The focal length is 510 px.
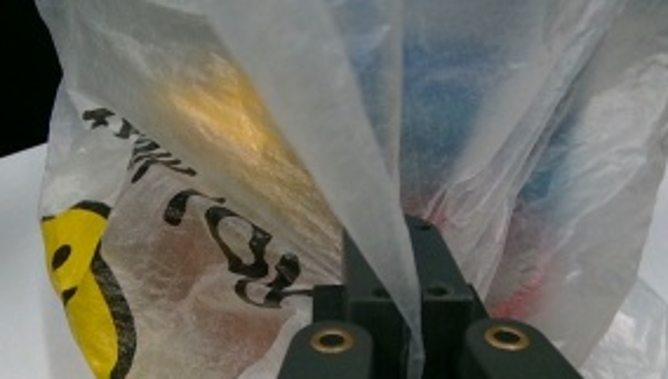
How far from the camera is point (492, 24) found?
152mm

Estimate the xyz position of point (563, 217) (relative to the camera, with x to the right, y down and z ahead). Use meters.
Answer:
(0.077, 0.010, 0.169)

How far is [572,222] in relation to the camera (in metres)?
0.169

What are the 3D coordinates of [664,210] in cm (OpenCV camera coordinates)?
(17.6, 1.1, 26.8)

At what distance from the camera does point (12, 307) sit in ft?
0.929

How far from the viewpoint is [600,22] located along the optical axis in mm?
153

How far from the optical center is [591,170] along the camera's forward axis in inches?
6.60

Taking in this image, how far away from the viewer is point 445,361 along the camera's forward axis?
7.8 centimetres

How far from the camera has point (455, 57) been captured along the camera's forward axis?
0.504 feet

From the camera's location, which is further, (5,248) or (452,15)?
(5,248)

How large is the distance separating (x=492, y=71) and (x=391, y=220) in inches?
3.18

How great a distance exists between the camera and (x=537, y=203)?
16.8cm

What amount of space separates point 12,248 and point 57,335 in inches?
3.68

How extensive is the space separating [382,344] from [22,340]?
256 millimetres

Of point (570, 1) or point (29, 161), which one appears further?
point (29, 161)

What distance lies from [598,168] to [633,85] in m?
0.029

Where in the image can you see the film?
[339, 114]

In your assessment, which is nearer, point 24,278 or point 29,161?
point 24,278
